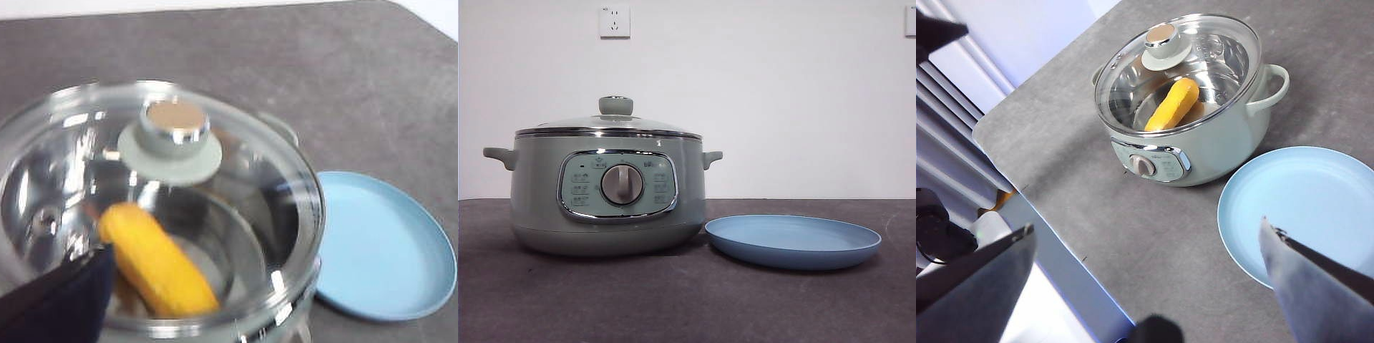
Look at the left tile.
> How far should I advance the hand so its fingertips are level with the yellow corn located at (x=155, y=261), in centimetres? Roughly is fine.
23 cm
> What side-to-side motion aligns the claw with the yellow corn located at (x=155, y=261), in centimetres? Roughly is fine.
Left: 10 cm
